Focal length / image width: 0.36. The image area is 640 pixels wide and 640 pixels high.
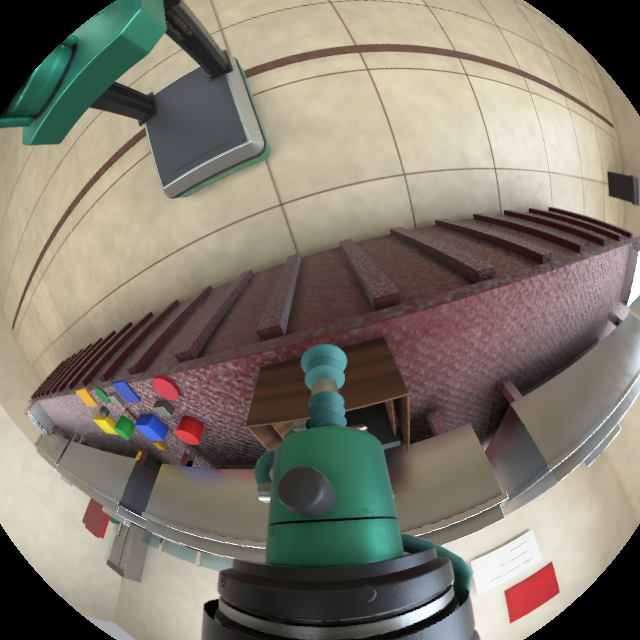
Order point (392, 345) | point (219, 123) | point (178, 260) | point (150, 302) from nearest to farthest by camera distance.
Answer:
point (392, 345), point (219, 123), point (178, 260), point (150, 302)

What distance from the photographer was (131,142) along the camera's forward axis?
2.193ft

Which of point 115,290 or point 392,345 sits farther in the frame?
point 115,290

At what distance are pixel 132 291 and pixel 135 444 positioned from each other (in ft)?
3.10

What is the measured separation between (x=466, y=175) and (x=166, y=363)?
151.3cm

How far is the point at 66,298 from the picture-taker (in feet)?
3.57

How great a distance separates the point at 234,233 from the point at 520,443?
1.32m

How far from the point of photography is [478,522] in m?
0.22

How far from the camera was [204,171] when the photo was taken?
2.191 ft

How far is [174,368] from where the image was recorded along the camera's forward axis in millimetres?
456

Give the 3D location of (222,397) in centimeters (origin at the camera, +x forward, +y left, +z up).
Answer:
(47.2, 22.4, -17.8)

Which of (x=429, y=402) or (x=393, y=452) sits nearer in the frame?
(x=393, y=452)

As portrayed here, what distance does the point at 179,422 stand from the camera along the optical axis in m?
0.54

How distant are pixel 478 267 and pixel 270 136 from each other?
0.98 m

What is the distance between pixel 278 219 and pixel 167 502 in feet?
3.81

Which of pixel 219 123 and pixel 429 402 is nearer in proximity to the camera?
pixel 429 402

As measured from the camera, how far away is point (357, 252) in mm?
743

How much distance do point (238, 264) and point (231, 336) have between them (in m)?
0.65

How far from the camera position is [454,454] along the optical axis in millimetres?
356

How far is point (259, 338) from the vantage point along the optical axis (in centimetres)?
46.6

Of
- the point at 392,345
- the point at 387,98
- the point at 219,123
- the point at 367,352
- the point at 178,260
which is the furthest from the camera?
the point at 178,260

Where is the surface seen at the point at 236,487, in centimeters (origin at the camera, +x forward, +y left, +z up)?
(42.2, 20.1, -40.3)

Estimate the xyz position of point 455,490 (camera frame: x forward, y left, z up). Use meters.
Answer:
(0.292, -0.255, -0.321)
